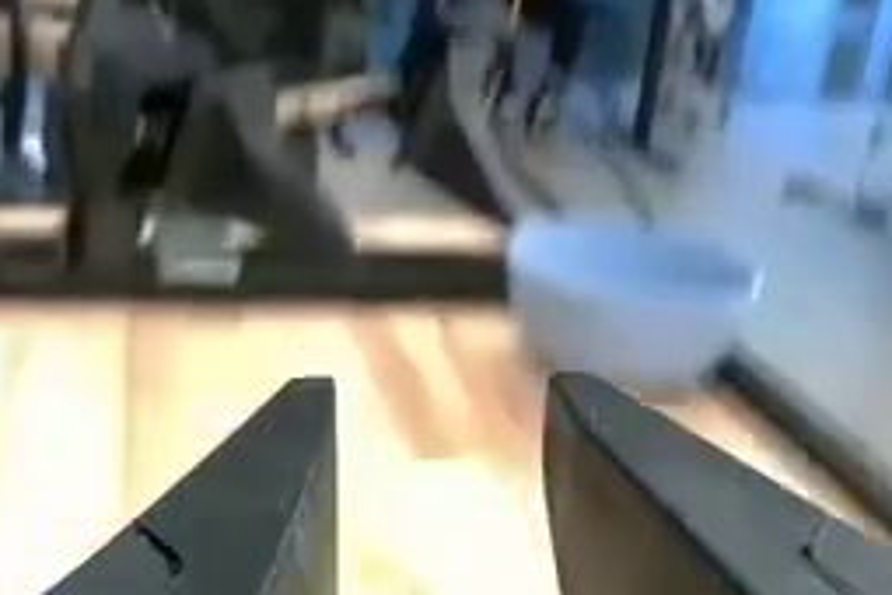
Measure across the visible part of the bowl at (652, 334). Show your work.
Actual span ≈ 12.4 cm
Edge pixels: (514, 281), (737, 326)
Span in the image = √((737 - 514)² + (326 - 281)²) = 227 px
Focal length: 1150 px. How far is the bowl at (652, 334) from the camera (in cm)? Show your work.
Depth = focal length · actual span / span in the image = 1150 · 12.4 / 227 = 62.8 cm
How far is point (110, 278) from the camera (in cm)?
73.5
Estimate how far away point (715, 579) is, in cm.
7.5
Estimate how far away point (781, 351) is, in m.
2.964
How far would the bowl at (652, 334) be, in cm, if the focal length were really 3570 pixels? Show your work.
Depth = focal length · actual span / span in the image = 3570 · 12.4 / 227 = 195.0 cm
